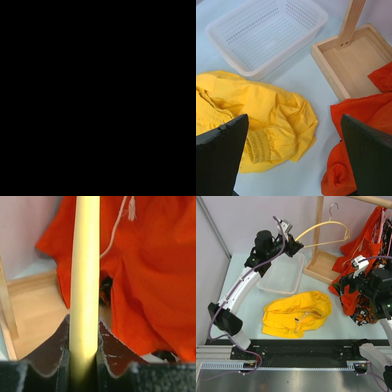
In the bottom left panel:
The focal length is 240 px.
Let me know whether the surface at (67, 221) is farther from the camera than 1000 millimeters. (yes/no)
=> no
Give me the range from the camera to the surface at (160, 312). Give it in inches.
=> 20.3 inches
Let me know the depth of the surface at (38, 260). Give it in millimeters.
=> 737 millimeters
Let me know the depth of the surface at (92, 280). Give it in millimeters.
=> 100 millimeters
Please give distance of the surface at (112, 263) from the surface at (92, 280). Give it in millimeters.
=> 488 millimeters
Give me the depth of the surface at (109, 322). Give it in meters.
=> 0.627 meters
